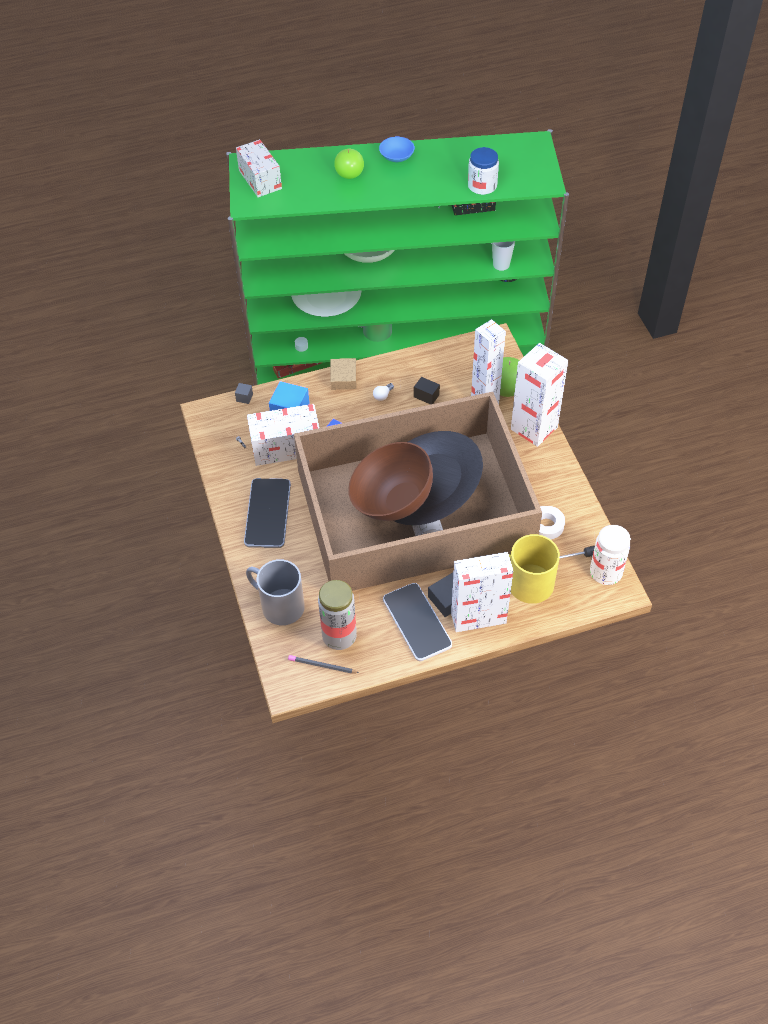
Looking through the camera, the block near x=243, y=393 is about 8.3 feet away.
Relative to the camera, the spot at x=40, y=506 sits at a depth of 11.5 feet.
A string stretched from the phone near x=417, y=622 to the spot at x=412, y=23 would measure 10.9 feet.
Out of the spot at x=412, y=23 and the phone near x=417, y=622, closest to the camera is the phone near x=417, y=622.
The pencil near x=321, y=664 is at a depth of 7.2 feet.
